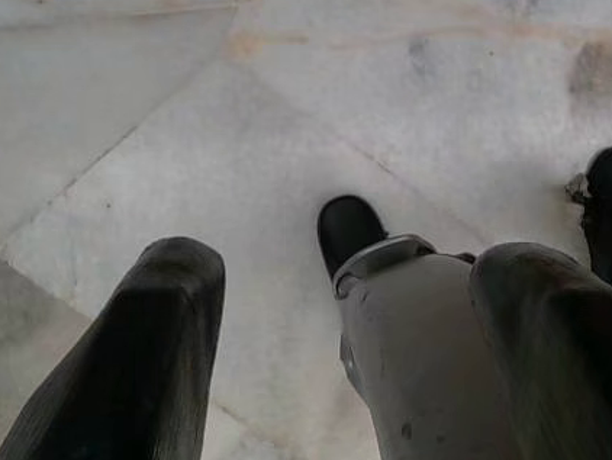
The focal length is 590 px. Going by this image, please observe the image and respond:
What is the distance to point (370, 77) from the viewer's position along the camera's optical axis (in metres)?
0.613

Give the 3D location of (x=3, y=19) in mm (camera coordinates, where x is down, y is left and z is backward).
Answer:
(-216, 309, -610)

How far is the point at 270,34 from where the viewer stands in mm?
609

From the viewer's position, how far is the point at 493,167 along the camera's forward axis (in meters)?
0.620

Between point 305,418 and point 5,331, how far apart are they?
1.114 feet

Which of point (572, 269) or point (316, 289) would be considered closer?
point (572, 269)

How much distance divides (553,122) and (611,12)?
12.6cm

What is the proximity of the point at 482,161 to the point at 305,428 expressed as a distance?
34.5 cm

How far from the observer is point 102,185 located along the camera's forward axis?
2.054 feet

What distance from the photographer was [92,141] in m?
0.622

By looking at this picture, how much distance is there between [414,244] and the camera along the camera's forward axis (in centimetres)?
42.3

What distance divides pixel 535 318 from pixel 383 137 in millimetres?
553

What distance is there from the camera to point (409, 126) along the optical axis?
618 mm

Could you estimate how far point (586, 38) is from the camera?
0.606 metres

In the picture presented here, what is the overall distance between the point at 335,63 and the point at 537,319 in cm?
56.4

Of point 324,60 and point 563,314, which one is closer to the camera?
point 563,314

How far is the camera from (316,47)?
0.610 meters

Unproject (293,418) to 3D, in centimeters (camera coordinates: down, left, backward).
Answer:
(20.7, 1.2, -65.0)

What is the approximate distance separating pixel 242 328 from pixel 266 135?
20.7 cm

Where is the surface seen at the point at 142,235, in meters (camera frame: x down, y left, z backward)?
(0.006, 0.171, -0.631)
